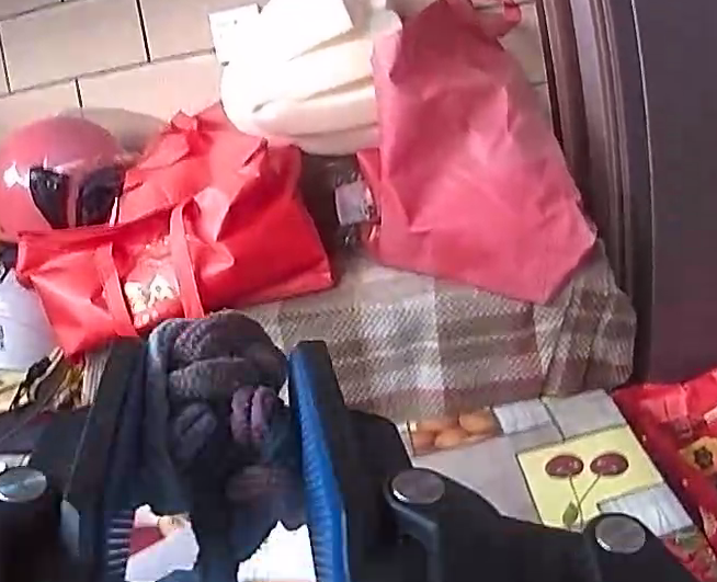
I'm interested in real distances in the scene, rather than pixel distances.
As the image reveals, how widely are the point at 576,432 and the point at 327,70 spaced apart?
50.8 cm

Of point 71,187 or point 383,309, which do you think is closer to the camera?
point 383,309

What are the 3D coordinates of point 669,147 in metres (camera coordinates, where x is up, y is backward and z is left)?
(0.152, -0.733, -0.376)

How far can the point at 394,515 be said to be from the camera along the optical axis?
83 millimetres

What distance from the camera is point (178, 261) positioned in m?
0.77

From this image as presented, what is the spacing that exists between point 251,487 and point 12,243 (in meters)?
0.93

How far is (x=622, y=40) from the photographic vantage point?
73.4 centimetres

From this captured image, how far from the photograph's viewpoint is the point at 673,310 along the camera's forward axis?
0.80 m

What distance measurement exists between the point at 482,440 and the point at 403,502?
652 mm

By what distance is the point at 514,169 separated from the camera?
75.0 centimetres

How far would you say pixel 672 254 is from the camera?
0.78m

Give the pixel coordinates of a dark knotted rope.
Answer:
(217,429)

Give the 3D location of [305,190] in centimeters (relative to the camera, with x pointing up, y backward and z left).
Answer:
(14.2, -94.9, 7.5)

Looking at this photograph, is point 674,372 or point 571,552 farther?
point 674,372

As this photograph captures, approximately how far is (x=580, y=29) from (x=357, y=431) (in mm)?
844

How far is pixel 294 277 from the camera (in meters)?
0.85

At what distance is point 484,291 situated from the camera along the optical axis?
2.589 ft

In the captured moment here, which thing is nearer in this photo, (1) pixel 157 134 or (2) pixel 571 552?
(2) pixel 571 552
